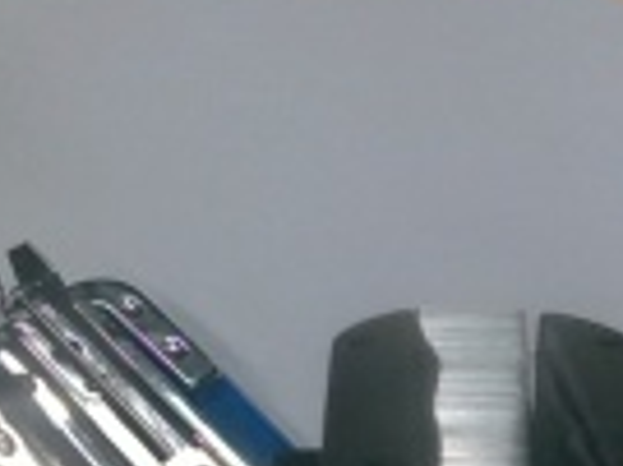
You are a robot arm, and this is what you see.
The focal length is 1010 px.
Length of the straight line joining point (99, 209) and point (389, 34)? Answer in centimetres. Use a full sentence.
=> As the crow flies, point (99, 209) to point (389, 34) is 11.8 centimetres.
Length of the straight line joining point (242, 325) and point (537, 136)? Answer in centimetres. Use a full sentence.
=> As the crow flies, point (242, 325) to point (537, 136) is 11.2 centimetres.
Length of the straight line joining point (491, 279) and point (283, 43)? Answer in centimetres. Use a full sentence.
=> As the crow flies, point (491, 279) to point (283, 43) is 12.3 centimetres.
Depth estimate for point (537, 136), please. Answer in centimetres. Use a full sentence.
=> Seen from the camera, point (537, 136) lies at a depth of 30.7 centimetres.
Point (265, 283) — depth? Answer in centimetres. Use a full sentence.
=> Looking through the camera, point (265, 283) is about 27.1 centimetres away.
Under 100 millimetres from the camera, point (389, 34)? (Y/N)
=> N
